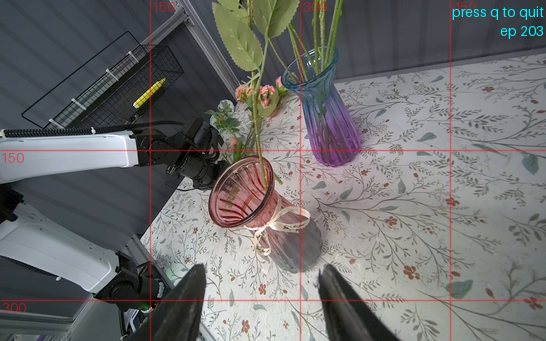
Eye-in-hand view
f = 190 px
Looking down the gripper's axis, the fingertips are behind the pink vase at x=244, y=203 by 18 cm.
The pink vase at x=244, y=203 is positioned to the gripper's left.
